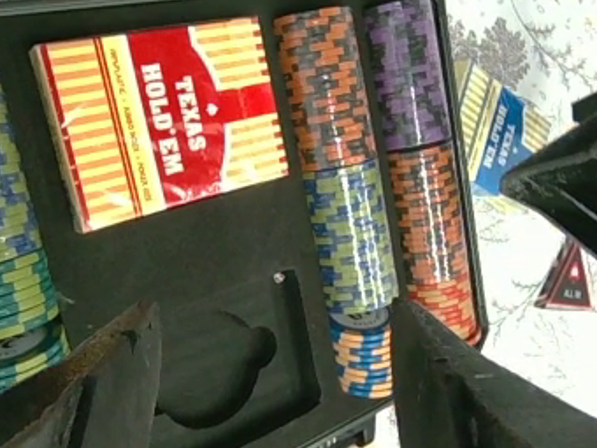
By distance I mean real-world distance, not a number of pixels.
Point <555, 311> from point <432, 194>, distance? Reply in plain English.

The distance is about 9.2 inches.

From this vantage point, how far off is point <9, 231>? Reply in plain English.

Looks like 8.7 inches.

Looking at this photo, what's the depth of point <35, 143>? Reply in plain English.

I'd estimate 9.4 inches.

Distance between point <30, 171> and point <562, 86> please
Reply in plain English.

Straight line: 15.8 inches.

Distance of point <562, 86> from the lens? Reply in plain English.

Roughly 19.9 inches from the viewpoint.

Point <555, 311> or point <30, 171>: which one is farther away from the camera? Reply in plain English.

Point <555, 311>, by depth.

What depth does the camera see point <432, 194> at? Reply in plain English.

Close to 13.2 inches.

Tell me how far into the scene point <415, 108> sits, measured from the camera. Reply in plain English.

The depth is 12.8 inches.

